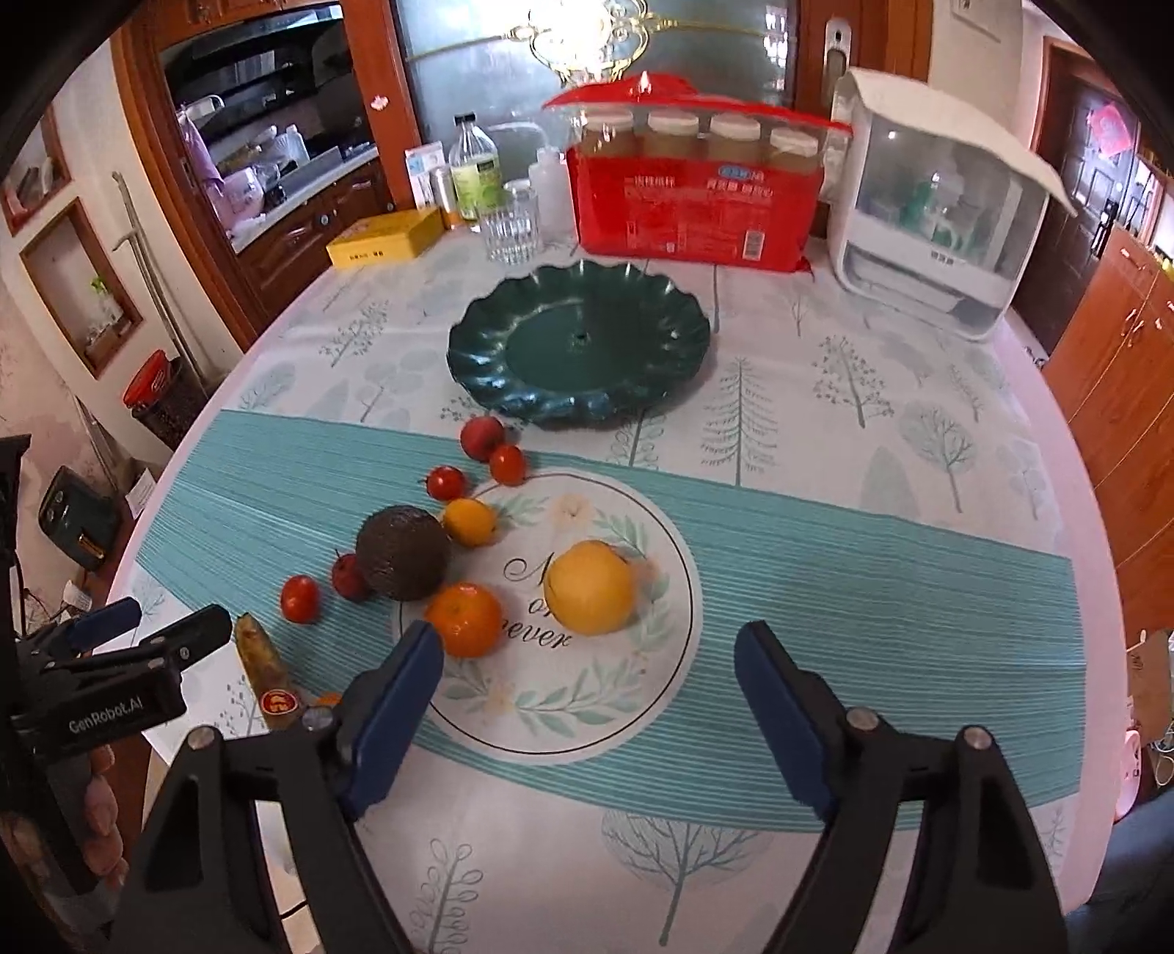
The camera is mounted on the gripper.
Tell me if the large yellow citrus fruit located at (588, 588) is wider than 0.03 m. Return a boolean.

true

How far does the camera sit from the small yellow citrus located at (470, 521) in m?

approx. 0.288 m

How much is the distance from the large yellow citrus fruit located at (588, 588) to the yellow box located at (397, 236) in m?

approx. 0.598 m

